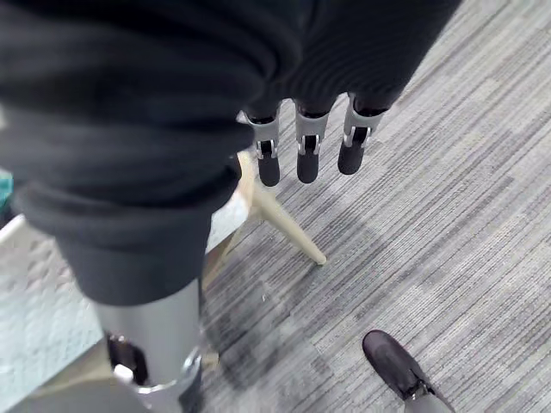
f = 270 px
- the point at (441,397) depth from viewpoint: 47.8 centimeters
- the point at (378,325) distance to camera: 58.3 centimeters
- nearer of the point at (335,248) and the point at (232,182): the point at (232,182)
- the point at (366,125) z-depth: 13.4 centimeters
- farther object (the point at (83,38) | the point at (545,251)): the point at (545,251)
